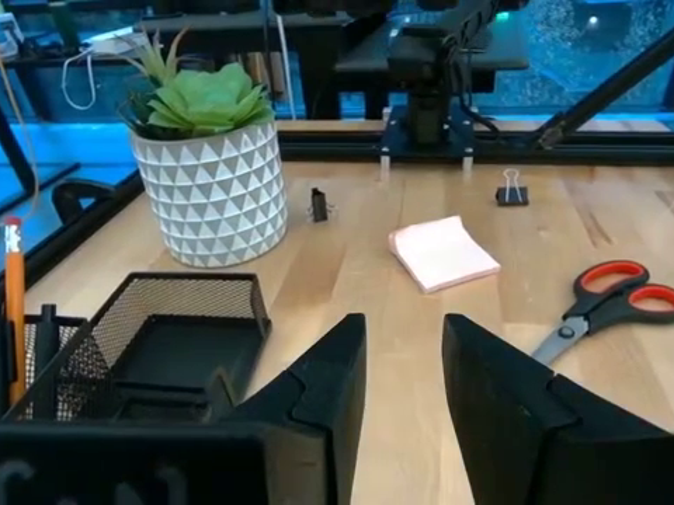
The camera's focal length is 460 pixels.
* **distance from camera to the point at (193,96):** 14.5 inches
* **depth reading for the point at (615,94):** 20.0 inches
* **the point at (253,169) ↔ the point at (631,147) distance:** 18.5 inches
* **the point at (193,96) / the point at (395,39) distance:** 11.2 inches
* **relative depth the point at (263,372) wrt the point at (507,477):** 10.1 inches
* **range to the point at (395,39):** 21.4 inches
